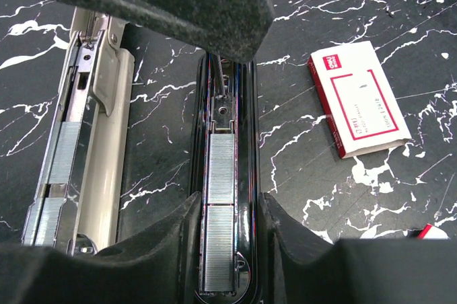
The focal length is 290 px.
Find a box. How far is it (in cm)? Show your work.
Pixel: (360, 97)
Edge pixels: (324, 110), (391, 86)
Size in pixels = √((391 - 324)² + (110 - 86)²) = 71 px
Actual size ≈ 4.1 cm
Distance = focal length × actual size / size in pixels = 290 × 4.1 / 71 = 16.7 cm
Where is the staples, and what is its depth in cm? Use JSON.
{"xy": [219, 202], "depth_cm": 13.0}
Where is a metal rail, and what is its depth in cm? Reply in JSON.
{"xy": [77, 101], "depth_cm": 15.6}
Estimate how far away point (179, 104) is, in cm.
18.4
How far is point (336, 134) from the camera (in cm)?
16.8
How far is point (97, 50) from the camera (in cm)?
16.4
